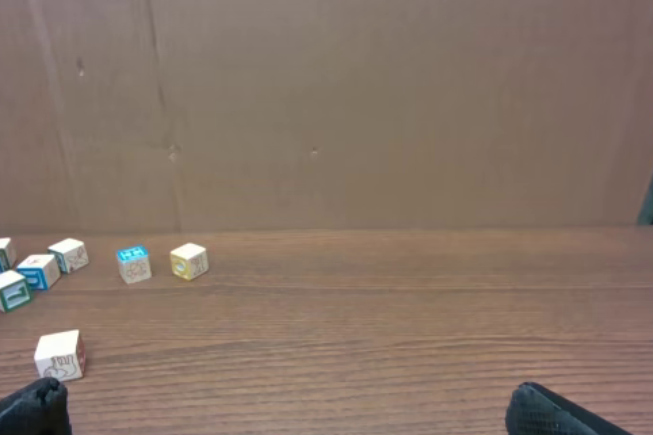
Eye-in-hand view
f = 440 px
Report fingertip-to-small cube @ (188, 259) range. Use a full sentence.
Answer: The separation between the fingertips and the small cube @ (188, 259) measures 42.5 centimeters.
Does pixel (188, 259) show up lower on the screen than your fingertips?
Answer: No.
